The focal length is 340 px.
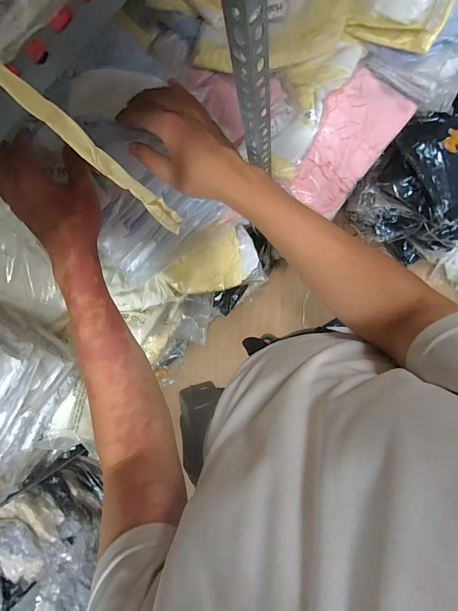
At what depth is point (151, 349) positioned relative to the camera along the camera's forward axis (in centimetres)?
72.8

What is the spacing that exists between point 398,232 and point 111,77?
3.333 feet

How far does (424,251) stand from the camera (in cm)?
122.9

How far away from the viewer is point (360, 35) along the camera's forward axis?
62.9 centimetres

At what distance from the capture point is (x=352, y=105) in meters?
0.60

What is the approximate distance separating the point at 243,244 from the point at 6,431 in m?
0.52

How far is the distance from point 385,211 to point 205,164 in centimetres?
94.4

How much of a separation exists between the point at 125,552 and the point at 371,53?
0.82m

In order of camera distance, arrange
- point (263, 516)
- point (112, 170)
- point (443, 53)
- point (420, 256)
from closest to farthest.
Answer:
point (263, 516)
point (112, 170)
point (443, 53)
point (420, 256)

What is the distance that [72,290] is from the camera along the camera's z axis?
364mm

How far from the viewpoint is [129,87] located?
1.484 ft

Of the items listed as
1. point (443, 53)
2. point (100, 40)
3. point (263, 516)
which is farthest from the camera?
point (443, 53)

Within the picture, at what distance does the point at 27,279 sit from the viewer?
1.943ft

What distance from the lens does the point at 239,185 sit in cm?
35.9

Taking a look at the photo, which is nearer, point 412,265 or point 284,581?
point 284,581

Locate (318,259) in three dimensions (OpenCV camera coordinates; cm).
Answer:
(9.6, -4.9, 36.5)

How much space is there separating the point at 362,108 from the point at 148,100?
1.375 ft

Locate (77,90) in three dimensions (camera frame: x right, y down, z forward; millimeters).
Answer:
(-194, -275, 439)

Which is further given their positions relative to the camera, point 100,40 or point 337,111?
point 337,111

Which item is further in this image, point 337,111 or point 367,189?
point 367,189

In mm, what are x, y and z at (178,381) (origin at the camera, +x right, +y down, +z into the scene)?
(-181, 269, 1218)

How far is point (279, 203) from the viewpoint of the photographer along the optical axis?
1.177 feet

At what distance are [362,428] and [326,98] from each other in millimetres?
577
